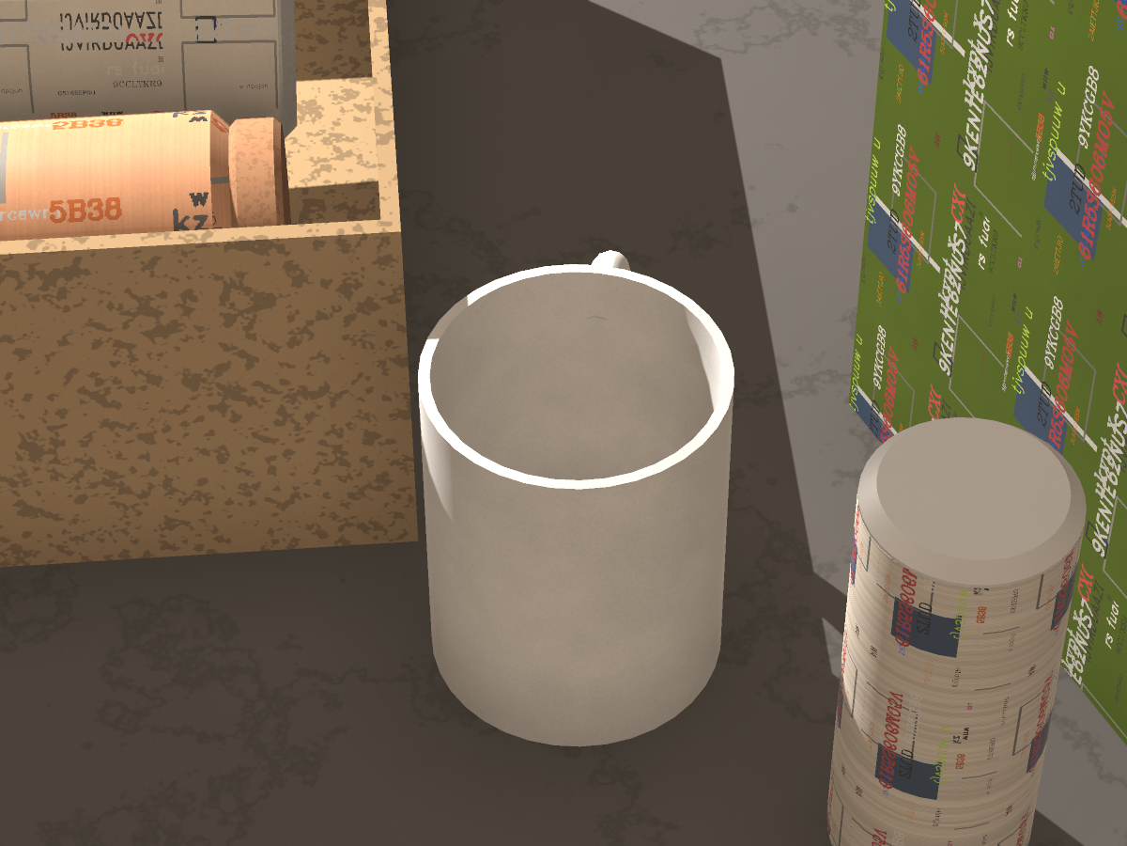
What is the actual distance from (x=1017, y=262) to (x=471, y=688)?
18.5 cm

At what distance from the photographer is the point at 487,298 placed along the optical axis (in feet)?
2.670

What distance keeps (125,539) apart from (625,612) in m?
0.161

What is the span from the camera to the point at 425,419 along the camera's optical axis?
2.577 ft

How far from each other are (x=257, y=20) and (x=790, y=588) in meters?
0.228

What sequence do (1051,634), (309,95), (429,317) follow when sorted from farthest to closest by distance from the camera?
(309,95) > (429,317) > (1051,634)

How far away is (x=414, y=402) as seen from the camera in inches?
36.53

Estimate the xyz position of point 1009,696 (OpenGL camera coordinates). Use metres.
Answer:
(0.106, -0.065, -0.737)

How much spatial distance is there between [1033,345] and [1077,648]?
91 mm

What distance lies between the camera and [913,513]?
715mm

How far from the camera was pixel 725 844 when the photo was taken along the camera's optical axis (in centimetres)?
81.5

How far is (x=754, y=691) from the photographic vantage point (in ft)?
2.792

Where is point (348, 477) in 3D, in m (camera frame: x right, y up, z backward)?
(-0.060, -0.015, -0.868)

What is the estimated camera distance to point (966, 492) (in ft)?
2.362

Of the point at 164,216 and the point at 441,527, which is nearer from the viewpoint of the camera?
the point at 441,527

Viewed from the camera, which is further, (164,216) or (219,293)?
(164,216)

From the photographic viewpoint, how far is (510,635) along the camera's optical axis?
811 mm
